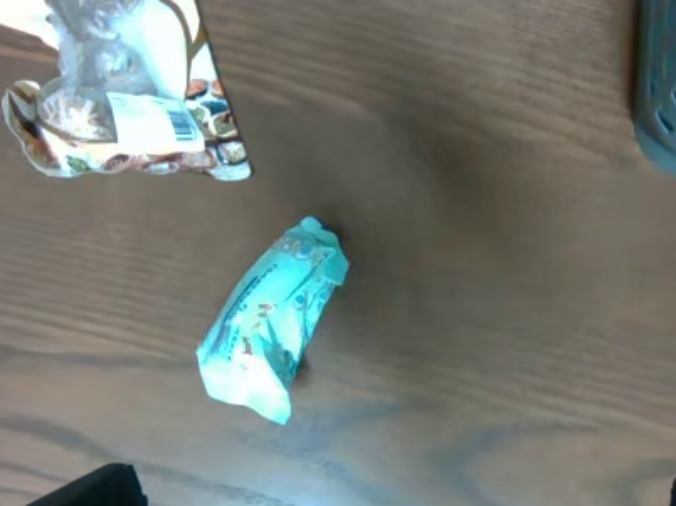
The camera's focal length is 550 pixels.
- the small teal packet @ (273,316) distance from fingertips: 214 millimeters
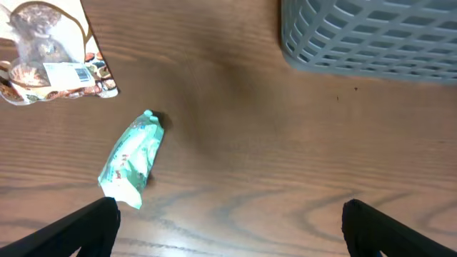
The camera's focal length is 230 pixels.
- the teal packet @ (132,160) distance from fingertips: 212 millimeters
